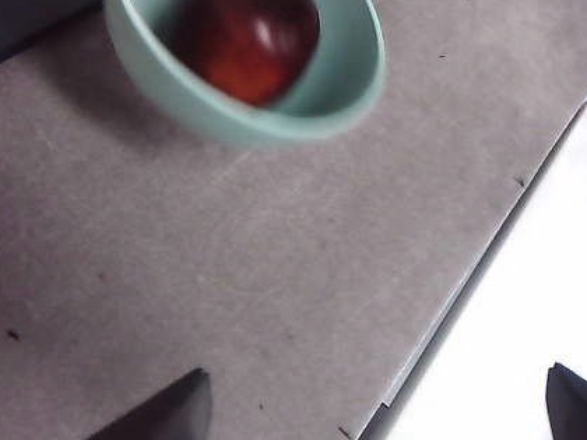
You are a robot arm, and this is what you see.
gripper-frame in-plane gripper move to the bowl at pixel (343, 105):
Left 19 mm; up 21 mm
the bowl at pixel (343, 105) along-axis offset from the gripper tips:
200 mm
